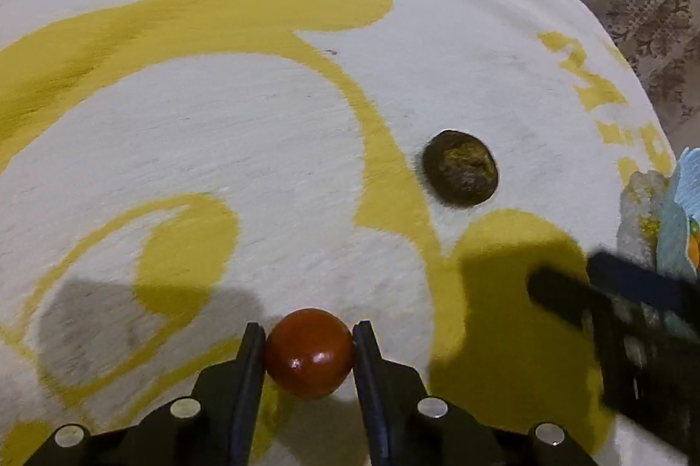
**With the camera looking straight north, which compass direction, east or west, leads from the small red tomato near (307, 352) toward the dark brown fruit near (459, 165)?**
East.

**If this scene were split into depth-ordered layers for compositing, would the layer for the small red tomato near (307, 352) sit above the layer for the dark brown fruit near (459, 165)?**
Yes.

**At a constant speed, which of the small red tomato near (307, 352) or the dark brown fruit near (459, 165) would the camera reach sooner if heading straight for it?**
The small red tomato.

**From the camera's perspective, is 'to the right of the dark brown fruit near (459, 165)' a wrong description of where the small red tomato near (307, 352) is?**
Yes.

